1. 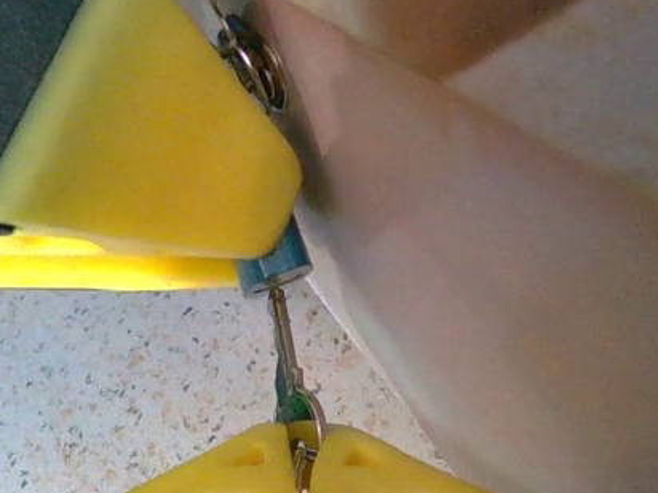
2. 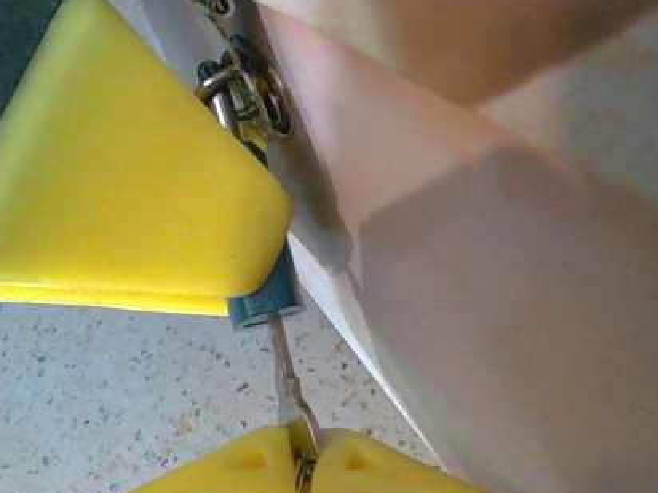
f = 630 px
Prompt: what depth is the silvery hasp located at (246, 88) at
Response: Measured from the camera, the silvery hasp located at (246, 88) is 9.0 centimetres away.

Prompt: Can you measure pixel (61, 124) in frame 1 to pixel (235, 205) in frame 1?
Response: As the crow flies, pixel (61, 124) in frame 1 to pixel (235, 205) in frame 1 is 2.5 centimetres.

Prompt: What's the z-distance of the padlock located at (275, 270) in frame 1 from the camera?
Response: The padlock located at (275, 270) in frame 1 has a depth from the camera of 9.2 centimetres.

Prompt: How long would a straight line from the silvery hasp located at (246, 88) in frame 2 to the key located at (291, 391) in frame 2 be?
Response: The key located at (291, 391) in frame 2 lies at a distance from the silvery hasp located at (246, 88) in frame 2 of about 4.5 centimetres.

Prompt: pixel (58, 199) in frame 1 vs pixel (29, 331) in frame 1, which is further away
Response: Comparing pixel (58, 199) in frame 1 with pixel (29, 331) in frame 1, the object at greater depth is pixel (29, 331) in frame 1.

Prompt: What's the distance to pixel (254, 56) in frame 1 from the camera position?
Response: In camera coordinates, pixel (254, 56) in frame 1 has a depth of 9.4 centimetres.

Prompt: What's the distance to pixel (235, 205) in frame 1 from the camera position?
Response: Pixel (235, 205) in frame 1 has a depth from the camera of 8.3 centimetres.

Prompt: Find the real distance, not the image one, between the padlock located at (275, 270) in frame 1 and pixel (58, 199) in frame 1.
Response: A straight line from the padlock located at (275, 270) in frame 1 to pixel (58, 199) in frame 1 would be 3.5 centimetres long.

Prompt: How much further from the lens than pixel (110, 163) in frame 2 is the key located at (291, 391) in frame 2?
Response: The key located at (291, 391) in frame 2 is more remote from the camera than pixel (110, 163) in frame 2 by 2.5 centimetres.

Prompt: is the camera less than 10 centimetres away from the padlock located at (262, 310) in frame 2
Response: Yes

